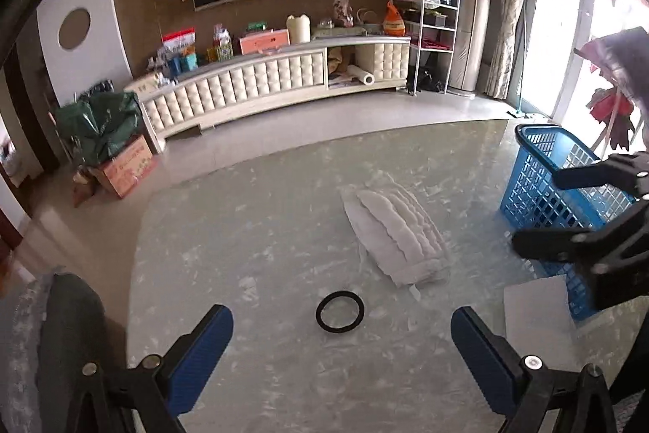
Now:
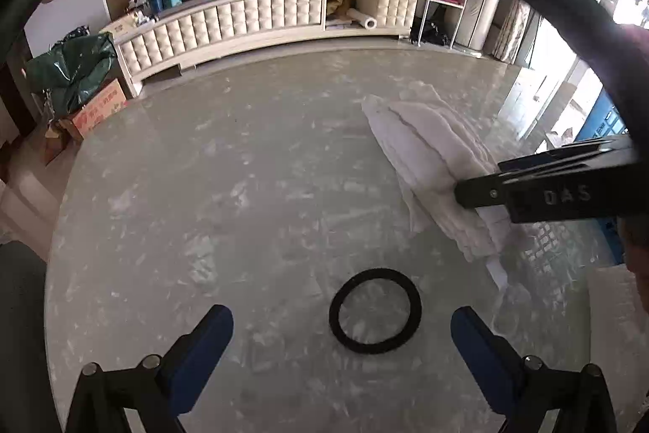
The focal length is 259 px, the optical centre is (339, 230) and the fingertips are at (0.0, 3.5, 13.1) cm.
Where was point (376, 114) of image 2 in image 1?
[348, 199]
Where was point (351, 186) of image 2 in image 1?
[331, 248]
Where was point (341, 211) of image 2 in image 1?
[324, 262]
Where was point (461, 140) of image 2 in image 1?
[399, 216]
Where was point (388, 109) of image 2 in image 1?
[355, 196]
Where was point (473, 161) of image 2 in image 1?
[404, 226]
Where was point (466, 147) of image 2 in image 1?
[401, 220]
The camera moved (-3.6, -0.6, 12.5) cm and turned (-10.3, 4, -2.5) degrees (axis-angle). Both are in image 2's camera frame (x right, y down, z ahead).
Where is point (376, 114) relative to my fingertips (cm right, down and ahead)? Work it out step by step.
Match in image 1: (348, 199)
Lens distortion: small
Corrected for the turn = (348, 199) rotated by (10.3, -4, 2.5) degrees = (332, 150)
Parallax in x = 332 - 376 = -44 px
Pixels from centre = 332 - 339 = -7 px
Depth = (focal length × move right - pixels from centre × move ahead) / parallax = (259 × (-3.6) - (-7) × 12.5) / (-44) = (-932.4 - (-87.5)) / (-44) = -844.9 / (-44) = 19.2 cm
Right of the camera ≈ 3.0 cm
Down from the camera ≈ -9.4 cm
From the fingertips = (right, down, depth) - fingertips = (3.0, -9.4, 19.2) - (0.0, 3.5, 13.1) = (3.0, -12.9, 6.1) cm
Would closing now pinch that exact spot? no
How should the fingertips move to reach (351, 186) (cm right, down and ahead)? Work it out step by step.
Match in image 1: (331, 248)
Lens distortion: small
Corrected for the turn = (331, 248) rotated by (10.3, -4, 2.5) degrees = (313, 200)
Parallax in x = 313 - 351 = -38 px
Pixels from centre = 313 - 339 = -26 px
Depth = (focal length × move right - pixels from centre × move ahead) / parallax = (259 × (-3.6) - (-26) × 12.5) / (-38) = (-932.4 - (-325)) / (-38) = -607.4 / (-38) = 16.0 cm
Right of the camera = (x - centre x) × depth / focal length = (351 - 339) × 16.0 / 259 = 0.7 cm
Down from the camera = (y - centre y) × depth / focal length = (186 - 230) × 16.0 / 259 = -2.7 cm
From the fingertips = (right, down, depth) - fingertips = (0.7, -2.7, 16.0) - (0.0, 3.5, 13.1) = (0.7, -6.2, 2.9) cm
Would closing now pinch that exact spot? no
